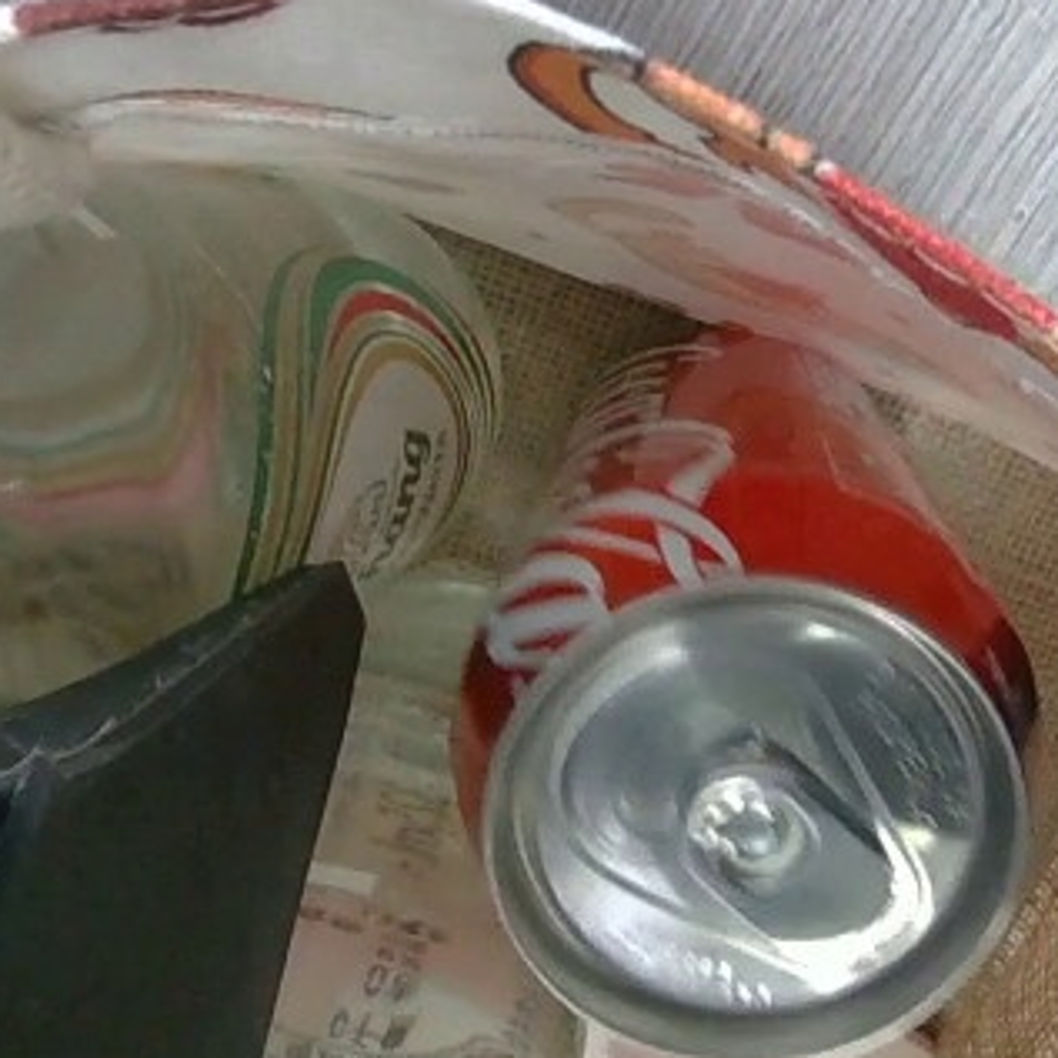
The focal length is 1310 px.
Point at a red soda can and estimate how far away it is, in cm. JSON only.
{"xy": [739, 729], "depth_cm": 12.6}
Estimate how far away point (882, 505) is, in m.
0.136
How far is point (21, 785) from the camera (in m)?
0.084
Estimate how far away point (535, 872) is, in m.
0.129
